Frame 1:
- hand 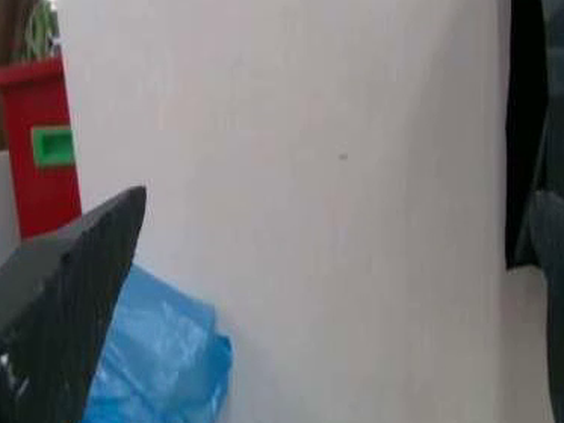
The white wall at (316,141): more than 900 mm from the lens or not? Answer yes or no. no
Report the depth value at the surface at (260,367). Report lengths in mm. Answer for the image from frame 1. 519
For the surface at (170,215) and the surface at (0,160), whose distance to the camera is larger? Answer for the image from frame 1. surface at (0,160)
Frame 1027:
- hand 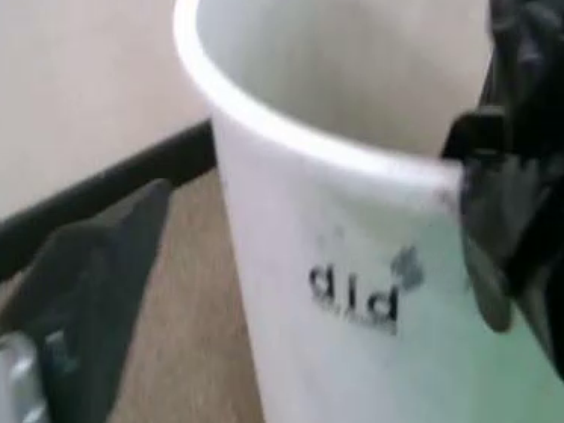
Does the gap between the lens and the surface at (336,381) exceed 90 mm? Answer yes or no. yes
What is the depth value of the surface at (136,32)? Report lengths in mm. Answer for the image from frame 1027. 505
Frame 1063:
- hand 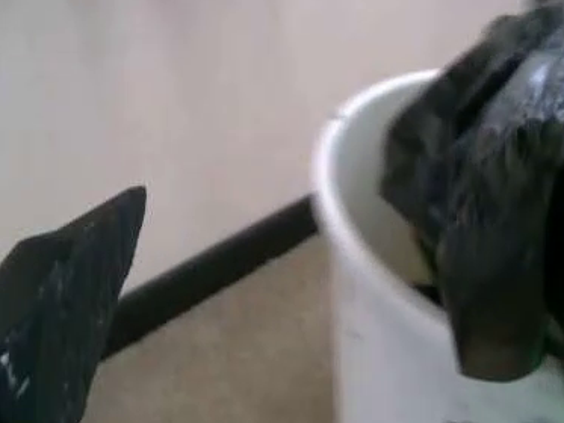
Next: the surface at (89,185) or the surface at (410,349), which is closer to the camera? surface at (410,349)
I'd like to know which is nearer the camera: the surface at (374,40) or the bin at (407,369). bin at (407,369)
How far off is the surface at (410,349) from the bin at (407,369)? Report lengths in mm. 11
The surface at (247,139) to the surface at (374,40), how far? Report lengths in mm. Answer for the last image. 213
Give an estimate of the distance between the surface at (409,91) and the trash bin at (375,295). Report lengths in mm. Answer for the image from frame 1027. 211
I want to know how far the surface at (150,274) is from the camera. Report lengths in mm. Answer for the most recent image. 567
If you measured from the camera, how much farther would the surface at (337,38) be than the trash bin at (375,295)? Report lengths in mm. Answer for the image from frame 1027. 157
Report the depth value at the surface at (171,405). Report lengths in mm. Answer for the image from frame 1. 449
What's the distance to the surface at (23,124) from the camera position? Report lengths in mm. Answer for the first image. 643
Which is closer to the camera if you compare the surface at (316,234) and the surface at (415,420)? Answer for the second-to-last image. surface at (316,234)
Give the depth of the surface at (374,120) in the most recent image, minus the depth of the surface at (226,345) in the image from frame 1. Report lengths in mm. -175
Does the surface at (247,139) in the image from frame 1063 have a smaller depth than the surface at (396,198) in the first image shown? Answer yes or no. no
